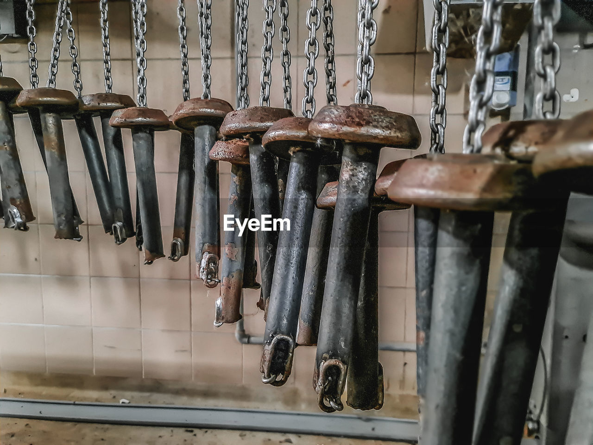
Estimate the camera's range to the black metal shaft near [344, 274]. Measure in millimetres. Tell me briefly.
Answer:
It's 631 mm away.
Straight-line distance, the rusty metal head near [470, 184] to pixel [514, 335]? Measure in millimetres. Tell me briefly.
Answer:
I'd say 158 mm.
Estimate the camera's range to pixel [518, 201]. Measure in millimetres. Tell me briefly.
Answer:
426 mm or so.
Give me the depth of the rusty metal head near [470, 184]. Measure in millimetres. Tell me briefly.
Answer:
Around 418 mm.
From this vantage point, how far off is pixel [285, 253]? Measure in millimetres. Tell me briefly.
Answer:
Its depth is about 727 mm.
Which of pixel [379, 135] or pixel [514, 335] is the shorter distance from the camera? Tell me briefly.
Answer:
Pixel [514, 335], I think.
